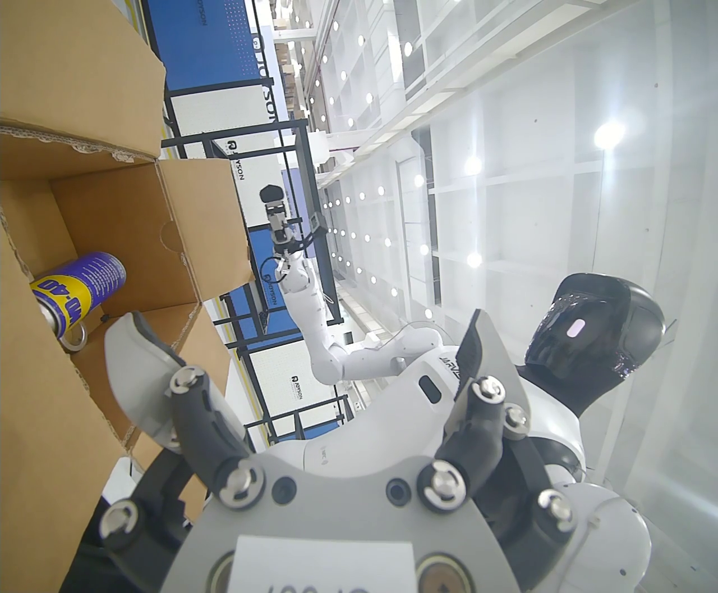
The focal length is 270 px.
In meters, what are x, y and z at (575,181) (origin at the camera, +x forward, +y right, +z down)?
(2.564, 2.346, -1.213)

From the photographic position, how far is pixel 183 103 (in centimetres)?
250.0

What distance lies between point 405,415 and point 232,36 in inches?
138.14

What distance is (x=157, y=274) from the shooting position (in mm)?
424

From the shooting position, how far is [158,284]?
0.43 metres

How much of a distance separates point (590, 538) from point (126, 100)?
66.3 cm

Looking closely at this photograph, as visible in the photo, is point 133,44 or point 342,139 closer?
point 133,44

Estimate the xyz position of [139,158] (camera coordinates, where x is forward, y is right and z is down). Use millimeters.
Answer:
(324, -257, -181)

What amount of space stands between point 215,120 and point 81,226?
2.96 metres

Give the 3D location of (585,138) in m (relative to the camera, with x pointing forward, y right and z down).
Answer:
(2.356, 2.291, -1.536)

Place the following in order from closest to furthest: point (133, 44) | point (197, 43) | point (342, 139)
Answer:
1. point (133, 44)
2. point (197, 43)
3. point (342, 139)

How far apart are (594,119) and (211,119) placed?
3.63 m

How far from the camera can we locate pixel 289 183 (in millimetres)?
2945

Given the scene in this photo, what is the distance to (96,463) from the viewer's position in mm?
158

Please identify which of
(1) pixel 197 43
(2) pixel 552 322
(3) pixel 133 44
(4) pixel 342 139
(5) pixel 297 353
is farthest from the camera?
(4) pixel 342 139

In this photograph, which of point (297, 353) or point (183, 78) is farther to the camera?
point (297, 353)

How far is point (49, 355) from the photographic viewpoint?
14.4 cm

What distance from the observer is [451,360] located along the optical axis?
0.48 m

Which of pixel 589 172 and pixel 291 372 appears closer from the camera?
pixel 589 172

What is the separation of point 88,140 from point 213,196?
242 mm

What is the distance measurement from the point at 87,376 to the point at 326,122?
7671 millimetres

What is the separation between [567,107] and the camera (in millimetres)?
2417

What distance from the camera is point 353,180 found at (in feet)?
22.55
